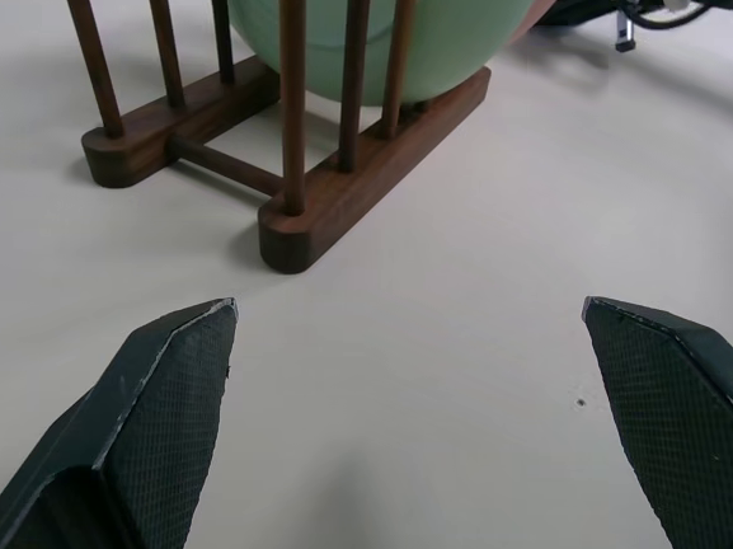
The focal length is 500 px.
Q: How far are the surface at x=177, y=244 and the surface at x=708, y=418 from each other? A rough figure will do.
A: 174 mm
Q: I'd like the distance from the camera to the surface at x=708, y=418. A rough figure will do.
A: 66 mm
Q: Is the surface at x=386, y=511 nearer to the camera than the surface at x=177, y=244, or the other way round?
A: The surface at x=386, y=511
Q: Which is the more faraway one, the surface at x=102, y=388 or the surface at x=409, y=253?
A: The surface at x=409, y=253
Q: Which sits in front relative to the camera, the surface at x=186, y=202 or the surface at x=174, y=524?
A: The surface at x=174, y=524
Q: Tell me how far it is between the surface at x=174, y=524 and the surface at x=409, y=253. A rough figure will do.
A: 145 mm
